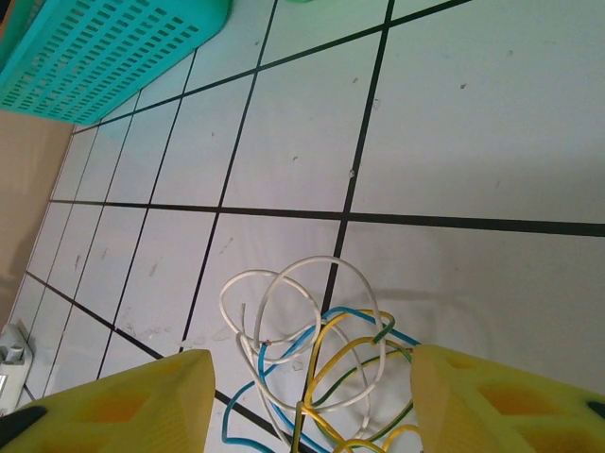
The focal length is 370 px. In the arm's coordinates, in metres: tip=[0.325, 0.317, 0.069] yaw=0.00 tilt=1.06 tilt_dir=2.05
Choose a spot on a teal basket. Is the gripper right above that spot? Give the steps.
Teal basket: pixel (87, 54)
Spot straight below the gripper: (412, 375)
Offset right in the image ≈ -0.218 m
Offset up in the image ≈ 0.262 m
Image right, in the arm's axes = (cos(yaw), sin(yaw)) = (cos(0.00), sin(0.00)) = (1.000, 0.000)
Image up, in the arm's axes = (-sin(yaw), cos(yaw)) = (0.000, 1.000)
Move = offset right × image right + offset up × image up = -0.218 × (1.000, 0.000) + 0.262 × (0.000, 1.000) = (-0.218, 0.262) m
New position = tip + move = (0.325, 0.317) + (-0.218, 0.262) = (0.107, 0.579) m
Length of the move = √((-0.218)² + 0.262²) = 0.341 m
Lined up (within 0.02 m)? 0.341 ≥ 0.02, so no
